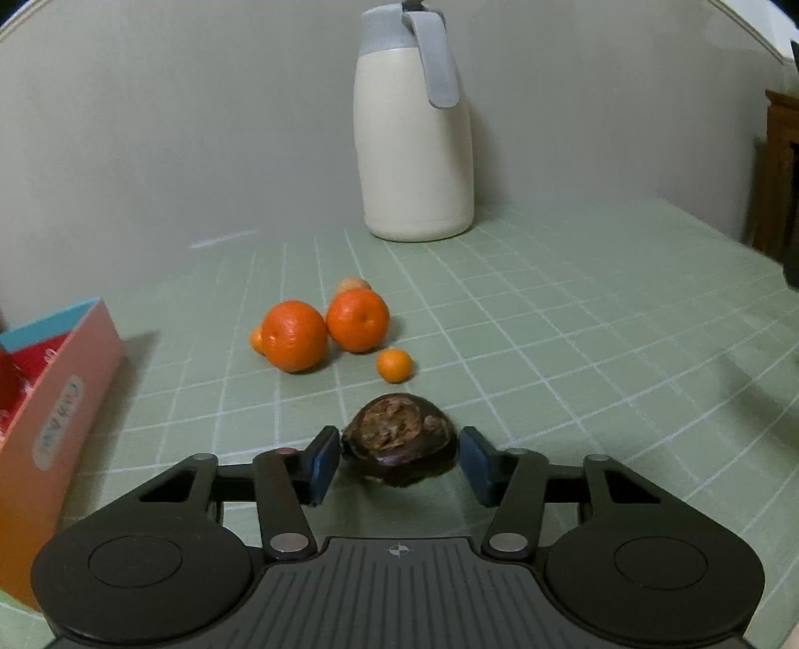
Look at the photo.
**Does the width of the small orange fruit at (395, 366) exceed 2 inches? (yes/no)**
No

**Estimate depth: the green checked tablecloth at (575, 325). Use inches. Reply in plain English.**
The depth is 9.7 inches.

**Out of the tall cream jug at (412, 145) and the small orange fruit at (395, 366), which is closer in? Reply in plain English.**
The closer one is the small orange fruit.

